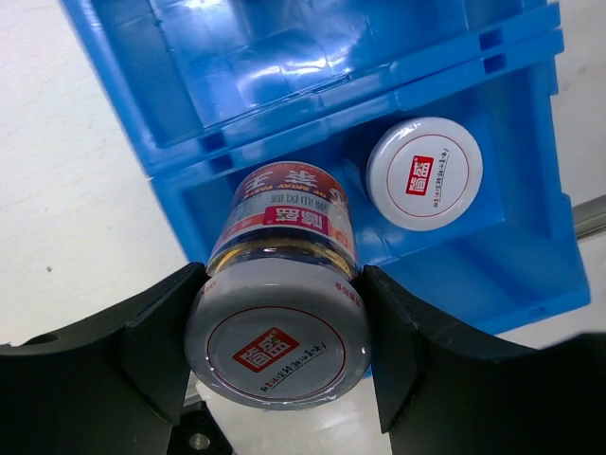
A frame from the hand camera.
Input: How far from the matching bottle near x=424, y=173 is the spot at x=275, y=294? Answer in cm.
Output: 13.0 cm
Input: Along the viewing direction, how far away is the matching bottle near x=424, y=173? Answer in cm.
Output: 19.6 cm
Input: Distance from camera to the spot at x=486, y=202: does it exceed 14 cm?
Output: yes
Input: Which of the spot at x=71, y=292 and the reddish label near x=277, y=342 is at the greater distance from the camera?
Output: the spot at x=71, y=292
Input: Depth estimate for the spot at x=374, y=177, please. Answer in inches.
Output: 7.8 in
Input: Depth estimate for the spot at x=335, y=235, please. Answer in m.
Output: 0.131 m
